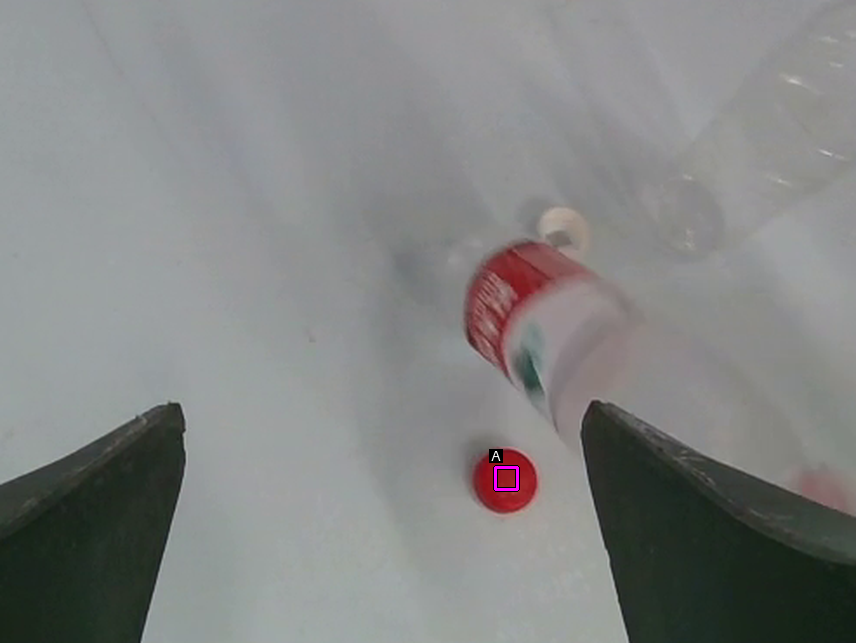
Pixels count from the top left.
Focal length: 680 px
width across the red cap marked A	3.3 centimeters
